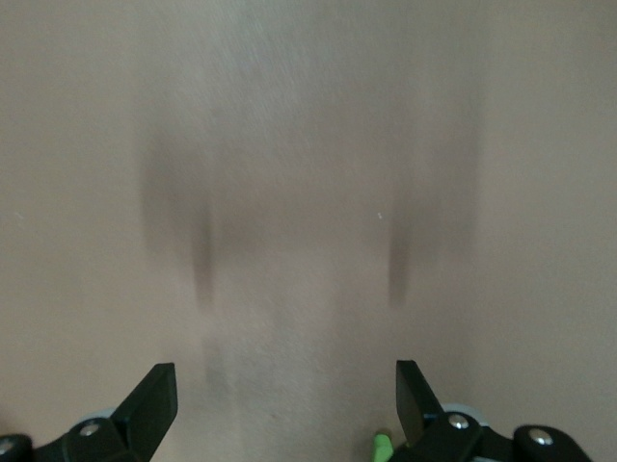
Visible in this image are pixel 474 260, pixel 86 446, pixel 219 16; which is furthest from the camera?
pixel 474 260

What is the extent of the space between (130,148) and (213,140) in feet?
0.127

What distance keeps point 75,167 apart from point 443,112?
6.79 inches

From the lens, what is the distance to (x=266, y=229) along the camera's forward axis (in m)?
0.179

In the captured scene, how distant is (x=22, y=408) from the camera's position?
197 mm

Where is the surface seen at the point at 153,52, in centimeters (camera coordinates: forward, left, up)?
(16.4, 6.9, 8.0)

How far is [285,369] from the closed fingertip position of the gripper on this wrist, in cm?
3.1

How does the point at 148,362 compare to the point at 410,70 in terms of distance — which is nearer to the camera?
the point at 410,70

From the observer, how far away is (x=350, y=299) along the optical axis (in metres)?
0.186

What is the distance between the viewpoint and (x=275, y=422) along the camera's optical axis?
0.199 m

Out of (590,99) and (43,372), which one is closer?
(590,99)

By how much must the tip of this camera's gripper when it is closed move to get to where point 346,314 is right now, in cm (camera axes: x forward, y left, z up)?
(2.4, -2.9, 1.9)

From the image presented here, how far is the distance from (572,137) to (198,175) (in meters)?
0.175

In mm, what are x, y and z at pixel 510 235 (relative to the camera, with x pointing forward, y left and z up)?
(180, -97, -1)

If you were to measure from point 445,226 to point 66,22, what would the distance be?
7.65 inches

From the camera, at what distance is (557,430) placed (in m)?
0.096

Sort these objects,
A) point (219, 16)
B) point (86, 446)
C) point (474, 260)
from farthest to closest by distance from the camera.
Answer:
point (474, 260)
point (219, 16)
point (86, 446)

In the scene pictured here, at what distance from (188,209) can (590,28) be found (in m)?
0.198

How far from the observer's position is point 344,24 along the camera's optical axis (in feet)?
0.531

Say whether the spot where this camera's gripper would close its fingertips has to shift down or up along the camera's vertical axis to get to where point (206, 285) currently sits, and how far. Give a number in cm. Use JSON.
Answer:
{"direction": "up", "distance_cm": 3.4}

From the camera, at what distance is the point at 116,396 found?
0.195 metres

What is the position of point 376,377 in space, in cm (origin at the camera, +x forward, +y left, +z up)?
(19.4, -3.4, -7.6)

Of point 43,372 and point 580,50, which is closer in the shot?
point 580,50

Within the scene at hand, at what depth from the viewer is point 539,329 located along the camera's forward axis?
0.190 m

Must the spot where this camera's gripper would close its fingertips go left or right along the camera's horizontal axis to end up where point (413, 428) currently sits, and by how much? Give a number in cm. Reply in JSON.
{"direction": "right", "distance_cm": 4.5}

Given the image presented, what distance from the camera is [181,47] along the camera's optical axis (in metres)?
0.163

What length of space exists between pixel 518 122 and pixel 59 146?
0.212 m
